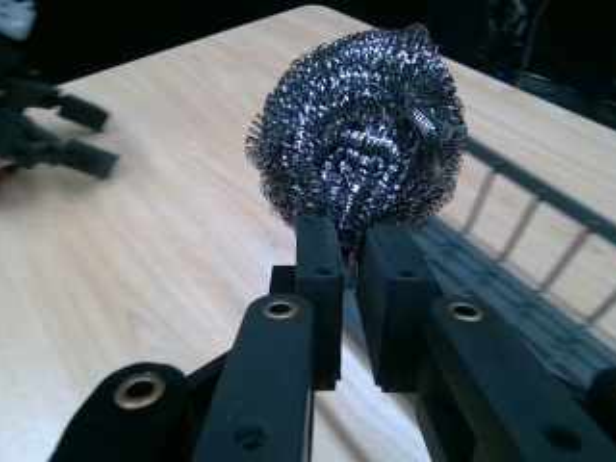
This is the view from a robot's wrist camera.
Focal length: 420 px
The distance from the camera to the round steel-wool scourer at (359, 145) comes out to 10.7cm.
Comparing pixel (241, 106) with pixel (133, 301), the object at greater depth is pixel (241, 106).
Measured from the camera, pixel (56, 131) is 39.9cm away.
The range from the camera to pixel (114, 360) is 24.9cm.
